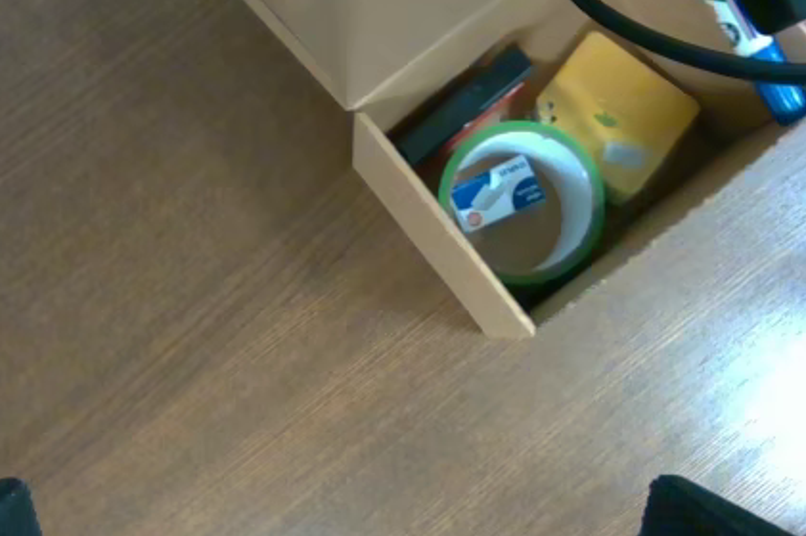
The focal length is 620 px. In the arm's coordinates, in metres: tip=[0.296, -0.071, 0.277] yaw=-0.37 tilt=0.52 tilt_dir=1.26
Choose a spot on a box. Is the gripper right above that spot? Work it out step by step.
Box: at (387, 12)
Where the gripper would land: (363, 373)
Offset right in the image ≈ 0.012 m
Offset up in the image ≈ 0.179 m
Image right, in the arm's axes = (cos(yaw), sin(yaw)) = (cos(-0.37), sin(-0.37)) = (0.932, -0.362)
Image up, in the arm's axes = (-sin(yaw), cos(yaw)) = (0.362, 0.932)
Move = offset right × image right + offset up × image up = 0.012 × (0.932, -0.362) + 0.179 × (0.362, 0.932) = (0.076, 0.162) m
Target = tip + move = (0.296, -0.071) + (0.076, 0.162) = (0.372, 0.091) m
Length of the move = √(0.076² + 0.162²) = 0.179 m
Lined up (within 0.02 m)? 0.179 ≥ 0.02, so no
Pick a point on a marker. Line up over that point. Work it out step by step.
Marker: at (787, 102)
Where the gripper would land: (363, 373)
Offset right in the image ≈ 0.209 m
Offset up in the image ≈ 0.139 m
Image right, in the arm's axes = (cos(yaw), sin(yaw)) = (cos(-0.37), sin(-0.37)) = (0.932, -0.362)
Image up, in the arm's axes = (-sin(yaw), cos(yaw)) = (0.362, 0.932)
Move = offset right × image right + offset up × image up = 0.209 × (0.932, -0.362) + 0.139 × (0.362, 0.932) = (0.245, 0.054) m
Target = tip + move = (0.296, -0.071) + (0.245, 0.054) = (0.541, -0.017) m
Length of the move = √(0.245² + 0.054²) = 0.251 m
Lined up already (within 0.02 m)? 0.251 ≥ 0.02, so no
